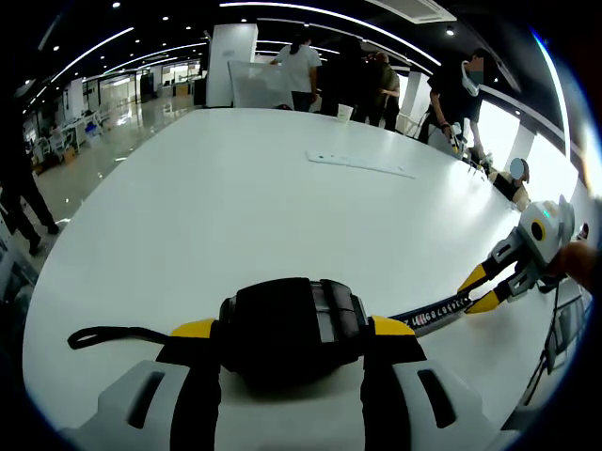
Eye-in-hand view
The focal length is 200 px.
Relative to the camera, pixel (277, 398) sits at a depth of 10.6 cm.
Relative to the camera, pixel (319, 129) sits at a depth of 63.9 cm.
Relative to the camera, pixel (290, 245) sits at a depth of 22.6 cm.
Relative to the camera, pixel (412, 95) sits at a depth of 394.3 cm.
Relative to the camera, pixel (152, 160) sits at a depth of 36.4 cm.
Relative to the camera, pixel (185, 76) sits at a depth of 336.1 cm.
